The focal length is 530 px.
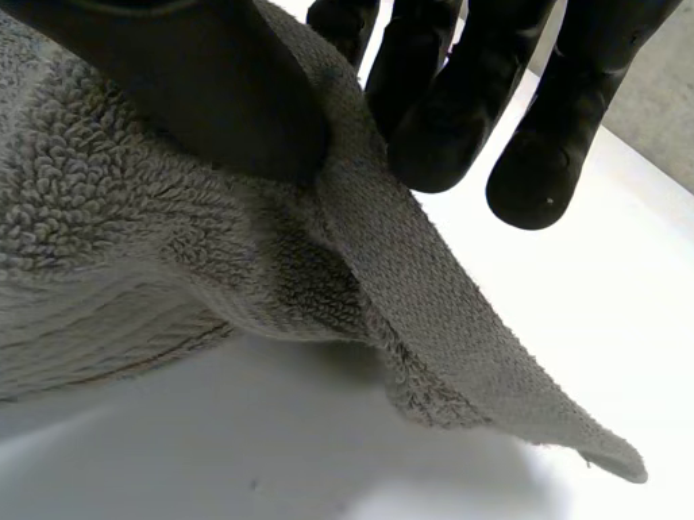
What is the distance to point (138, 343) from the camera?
14.1 cm

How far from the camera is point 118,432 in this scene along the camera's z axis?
0.136m

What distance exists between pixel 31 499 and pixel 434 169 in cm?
11.3

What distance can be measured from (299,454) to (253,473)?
0.56 inches

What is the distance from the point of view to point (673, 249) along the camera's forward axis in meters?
0.412

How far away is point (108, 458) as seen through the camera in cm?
13.2

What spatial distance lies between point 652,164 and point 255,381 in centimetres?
59.0

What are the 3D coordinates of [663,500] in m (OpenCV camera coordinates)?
(0.120, 0.091, 0.202)

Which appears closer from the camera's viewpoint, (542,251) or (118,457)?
(118,457)

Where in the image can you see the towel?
(95, 242)

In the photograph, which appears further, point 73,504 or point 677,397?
point 677,397

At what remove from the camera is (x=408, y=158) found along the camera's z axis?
0.349 ft

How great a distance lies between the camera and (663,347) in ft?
0.938

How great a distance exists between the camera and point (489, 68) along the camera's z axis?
11.3cm

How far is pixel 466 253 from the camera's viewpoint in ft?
0.888

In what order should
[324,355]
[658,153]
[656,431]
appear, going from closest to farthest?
[324,355] → [656,431] → [658,153]

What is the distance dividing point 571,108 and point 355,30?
6.4cm

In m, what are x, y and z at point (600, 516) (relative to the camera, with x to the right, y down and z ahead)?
(0.087, 0.088, 0.183)
